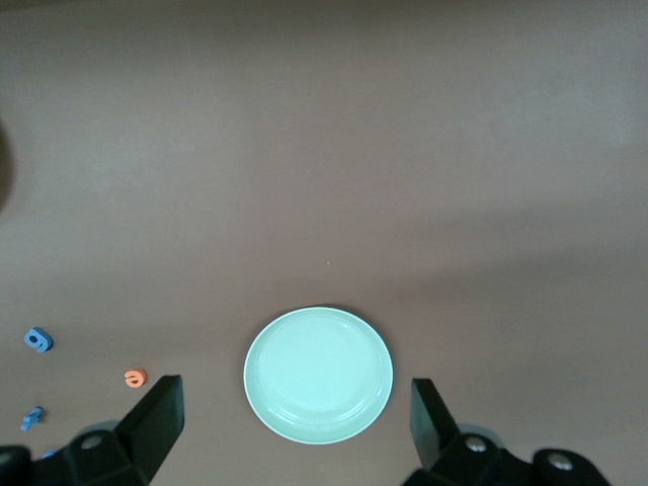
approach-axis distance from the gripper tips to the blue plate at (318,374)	14.3 inches
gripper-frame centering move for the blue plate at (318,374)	right 0.1 inches and down 6.4 inches
